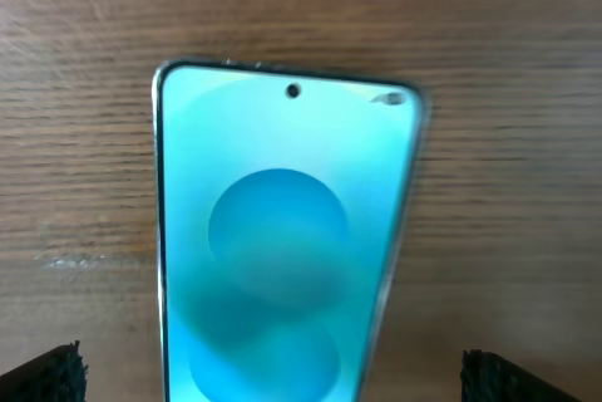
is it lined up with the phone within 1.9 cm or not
no
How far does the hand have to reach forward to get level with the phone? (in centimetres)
3.9 cm
